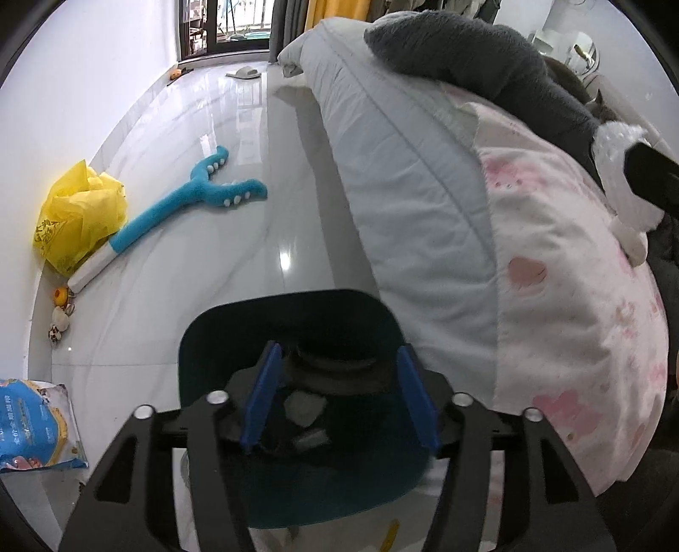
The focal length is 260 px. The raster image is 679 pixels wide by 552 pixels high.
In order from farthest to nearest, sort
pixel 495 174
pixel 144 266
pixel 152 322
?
pixel 144 266, pixel 152 322, pixel 495 174

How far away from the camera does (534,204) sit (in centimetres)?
15.4

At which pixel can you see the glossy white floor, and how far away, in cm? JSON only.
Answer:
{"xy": [237, 174], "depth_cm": 69.7}

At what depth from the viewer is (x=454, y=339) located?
21.8cm

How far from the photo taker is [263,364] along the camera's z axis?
0.096 metres

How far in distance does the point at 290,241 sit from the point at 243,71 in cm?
129.6

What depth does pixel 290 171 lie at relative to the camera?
73.4cm

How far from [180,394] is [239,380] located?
0.515ft

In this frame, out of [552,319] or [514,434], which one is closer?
[514,434]

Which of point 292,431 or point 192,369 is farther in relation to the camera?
point 292,431

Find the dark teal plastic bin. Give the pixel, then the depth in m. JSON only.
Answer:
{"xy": [293, 314], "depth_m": 0.278}

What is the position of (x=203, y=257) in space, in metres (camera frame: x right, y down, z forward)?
(-0.317, -0.057, 0.555)

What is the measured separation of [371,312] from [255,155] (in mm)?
721

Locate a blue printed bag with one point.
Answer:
(36,425)

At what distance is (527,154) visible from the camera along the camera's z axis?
17.2cm

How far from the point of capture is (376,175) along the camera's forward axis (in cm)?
33.7

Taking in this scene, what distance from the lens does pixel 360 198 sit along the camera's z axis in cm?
39.6

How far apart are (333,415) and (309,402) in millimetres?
49

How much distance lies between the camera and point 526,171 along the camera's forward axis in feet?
0.546

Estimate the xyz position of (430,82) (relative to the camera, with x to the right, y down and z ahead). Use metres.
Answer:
(0.123, -0.266, 0.257)
